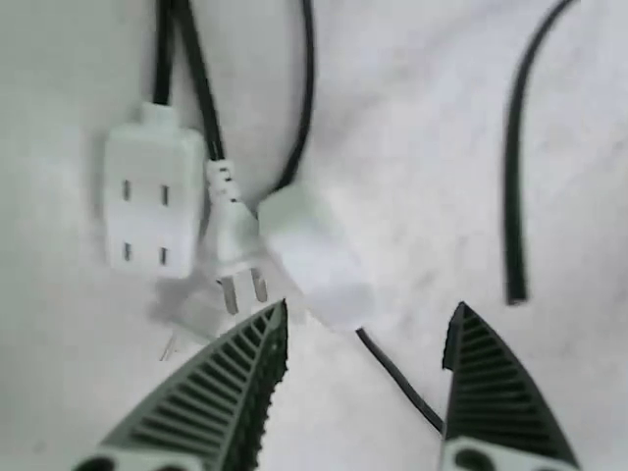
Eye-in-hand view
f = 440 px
Input: How wide do my fingers need to spread to hold the white outlet at pixel x=153, y=196? Tell me briefly.
Output: roughly 3.2cm
Input: what is distance of the white outlet at pixel x=153, y=196 to the camera
Tell me briefly.
Output: 14.6cm, roughly.
Input: Length of the white outlet at pixel x=153, y=196? Tell me briefly.
Output: About 5.8cm.
